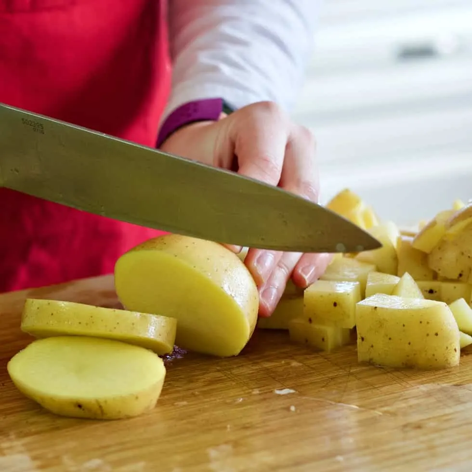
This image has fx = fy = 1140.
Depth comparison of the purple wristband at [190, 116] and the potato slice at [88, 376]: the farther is the purple wristband.
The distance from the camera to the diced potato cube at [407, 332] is 48.7 cm.
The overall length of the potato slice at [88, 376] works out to 6.3 cm.
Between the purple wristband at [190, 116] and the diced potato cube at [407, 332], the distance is 18.6 cm.
